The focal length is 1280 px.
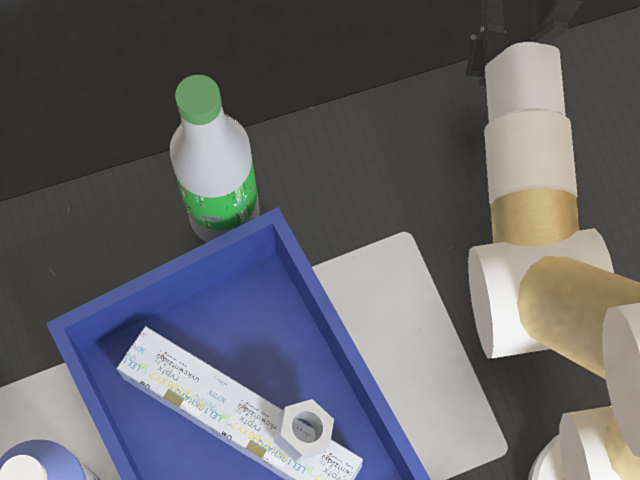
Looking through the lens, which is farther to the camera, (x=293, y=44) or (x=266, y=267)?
(x=293, y=44)

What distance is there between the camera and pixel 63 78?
1577mm

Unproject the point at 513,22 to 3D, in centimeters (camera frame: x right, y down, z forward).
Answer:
(27.9, -31.4, 184.5)

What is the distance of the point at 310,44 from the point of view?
5.593ft

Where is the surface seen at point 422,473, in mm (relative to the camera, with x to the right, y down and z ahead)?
(75, 171, 938)

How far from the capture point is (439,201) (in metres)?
1.088

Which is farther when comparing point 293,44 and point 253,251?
point 293,44

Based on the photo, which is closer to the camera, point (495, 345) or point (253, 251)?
point (495, 345)

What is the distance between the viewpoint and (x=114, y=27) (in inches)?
59.27

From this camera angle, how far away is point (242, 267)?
1061 millimetres

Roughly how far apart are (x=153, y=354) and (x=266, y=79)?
0.819 m

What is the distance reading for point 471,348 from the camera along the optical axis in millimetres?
1046

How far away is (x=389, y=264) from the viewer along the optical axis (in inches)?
42.11

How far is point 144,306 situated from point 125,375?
0.058 m

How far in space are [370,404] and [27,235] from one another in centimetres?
33.2

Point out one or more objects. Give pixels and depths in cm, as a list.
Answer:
- box (227, 409): 98.7 cm

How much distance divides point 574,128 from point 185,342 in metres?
0.382

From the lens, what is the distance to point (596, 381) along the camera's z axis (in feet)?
3.398
